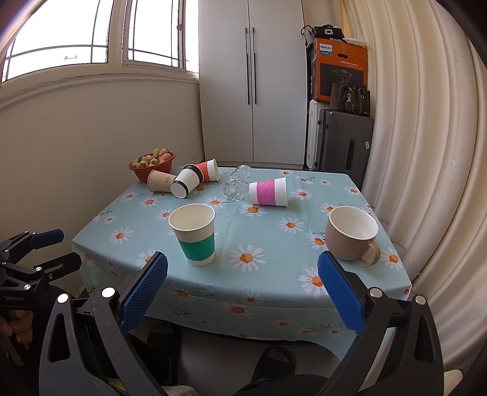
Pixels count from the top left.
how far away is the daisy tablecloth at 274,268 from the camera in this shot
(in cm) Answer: Around 30.6cm
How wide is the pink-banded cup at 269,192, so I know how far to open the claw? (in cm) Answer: Around 6.1cm
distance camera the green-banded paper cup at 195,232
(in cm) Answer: Around 26.5cm
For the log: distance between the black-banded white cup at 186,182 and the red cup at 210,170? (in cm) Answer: Around 9.4cm
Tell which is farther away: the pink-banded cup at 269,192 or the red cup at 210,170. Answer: The red cup
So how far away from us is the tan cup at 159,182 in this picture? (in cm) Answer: Around 52.7cm
